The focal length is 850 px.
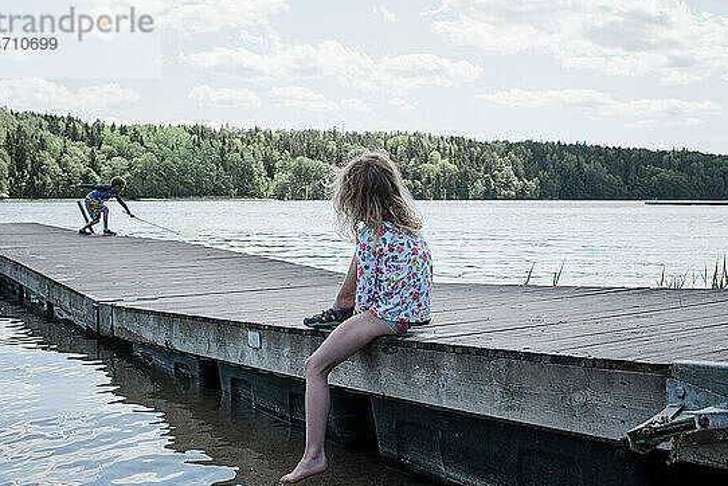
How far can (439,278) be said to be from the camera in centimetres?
1886

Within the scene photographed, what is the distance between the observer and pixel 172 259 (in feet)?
39.0

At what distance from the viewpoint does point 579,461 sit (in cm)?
377

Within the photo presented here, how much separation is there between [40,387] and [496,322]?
412 centimetres

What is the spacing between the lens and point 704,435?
3.07m

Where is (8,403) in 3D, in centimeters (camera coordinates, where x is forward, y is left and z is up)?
(646, 270, -122)

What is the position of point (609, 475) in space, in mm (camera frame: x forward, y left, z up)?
(3665, -1055, -1003)

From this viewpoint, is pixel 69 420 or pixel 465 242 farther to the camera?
pixel 465 242

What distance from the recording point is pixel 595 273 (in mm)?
21546

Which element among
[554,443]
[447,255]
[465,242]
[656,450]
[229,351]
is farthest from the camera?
[465,242]

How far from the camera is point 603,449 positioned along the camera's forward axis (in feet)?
12.0

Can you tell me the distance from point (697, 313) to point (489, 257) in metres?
21.2

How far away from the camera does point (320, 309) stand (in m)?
6.15

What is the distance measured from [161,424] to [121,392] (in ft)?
3.52

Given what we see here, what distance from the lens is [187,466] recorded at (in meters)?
5.08

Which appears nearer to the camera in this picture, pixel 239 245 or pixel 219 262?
pixel 219 262

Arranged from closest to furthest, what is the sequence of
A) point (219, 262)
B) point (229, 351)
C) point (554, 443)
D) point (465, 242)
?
point (554, 443)
point (229, 351)
point (219, 262)
point (465, 242)

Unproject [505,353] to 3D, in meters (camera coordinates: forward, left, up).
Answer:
(3.79, -0.63, -0.49)

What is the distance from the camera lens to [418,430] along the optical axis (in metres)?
4.63

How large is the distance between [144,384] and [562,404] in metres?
4.55

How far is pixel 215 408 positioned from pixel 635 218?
196 ft

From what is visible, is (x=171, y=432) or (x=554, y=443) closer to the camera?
(x=554, y=443)

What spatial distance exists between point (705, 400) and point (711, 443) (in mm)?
154
